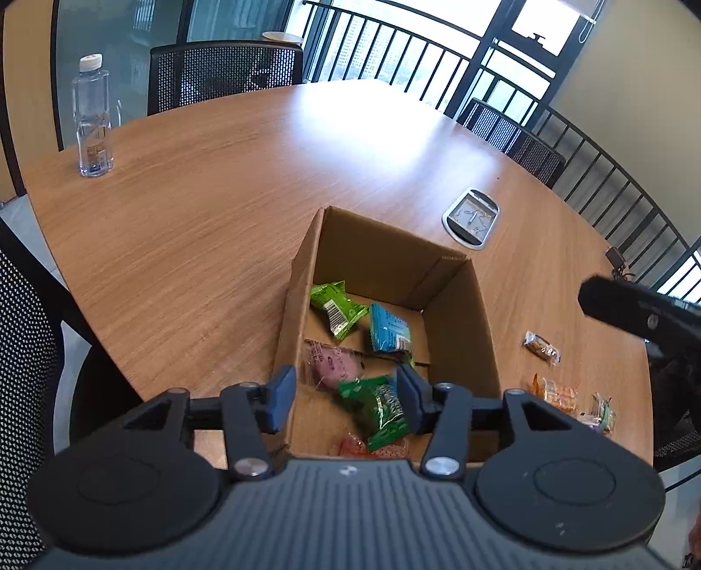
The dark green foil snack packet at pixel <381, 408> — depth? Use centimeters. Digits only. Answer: 24
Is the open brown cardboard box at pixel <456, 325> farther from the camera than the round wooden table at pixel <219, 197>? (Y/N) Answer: N
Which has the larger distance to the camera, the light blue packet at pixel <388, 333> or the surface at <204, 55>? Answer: surface at <204, 55>
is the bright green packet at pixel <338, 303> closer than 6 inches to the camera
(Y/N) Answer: N
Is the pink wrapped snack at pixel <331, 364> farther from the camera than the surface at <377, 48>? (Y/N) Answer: N
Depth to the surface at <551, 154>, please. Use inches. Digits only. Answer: 39
